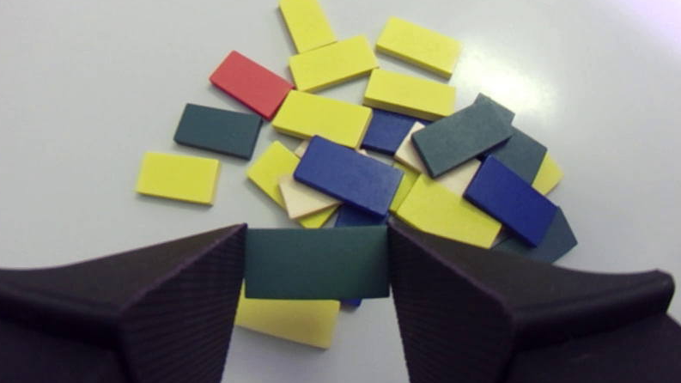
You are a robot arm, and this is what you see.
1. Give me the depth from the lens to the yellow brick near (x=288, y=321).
In camera coordinates, the yellow brick near (x=288, y=321) has a depth of 15.8 cm.
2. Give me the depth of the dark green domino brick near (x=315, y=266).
In camera coordinates, the dark green domino brick near (x=315, y=266) has a depth of 13.5 cm.
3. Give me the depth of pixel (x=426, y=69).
In camera coordinates, pixel (x=426, y=69) has a depth of 18.6 cm.
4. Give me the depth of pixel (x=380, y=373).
In camera coordinates, pixel (x=380, y=373) has a depth of 15.5 cm.
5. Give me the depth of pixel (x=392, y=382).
In camera coordinates, pixel (x=392, y=382) has a depth of 15.4 cm.
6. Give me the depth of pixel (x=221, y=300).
In camera coordinates, pixel (x=221, y=300) has a depth of 10.8 cm.
